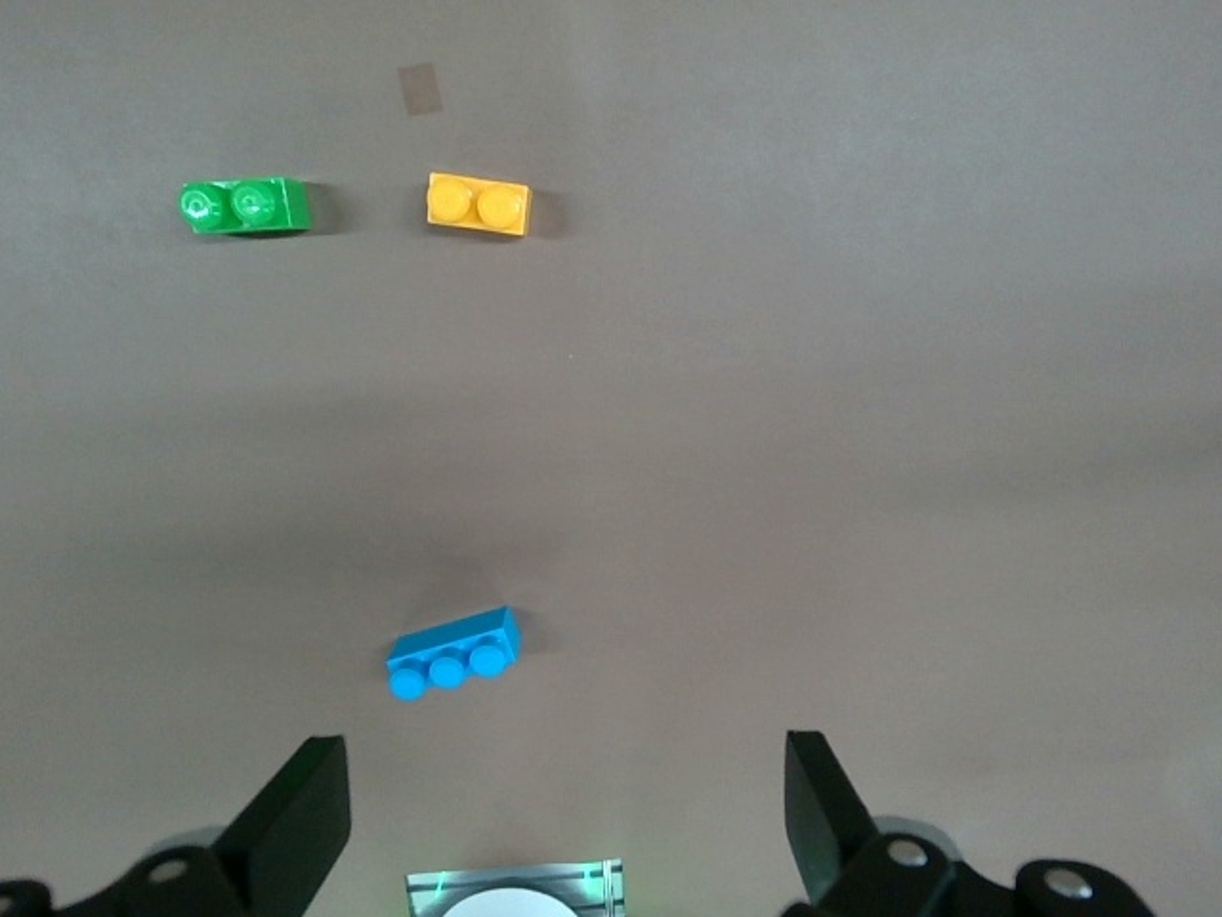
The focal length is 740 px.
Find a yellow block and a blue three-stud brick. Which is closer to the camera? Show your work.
Yellow block: at (478, 203), depth ≈ 46.5 cm
Blue three-stud brick: at (451, 652), depth ≈ 55.5 cm
Depths: 46.5 < 55.5
Answer: yellow block
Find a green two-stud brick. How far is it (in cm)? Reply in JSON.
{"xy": [241, 205], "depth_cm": 45.2}
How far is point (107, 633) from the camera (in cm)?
58.4
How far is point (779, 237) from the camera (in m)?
0.524
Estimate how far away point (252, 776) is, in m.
0.628
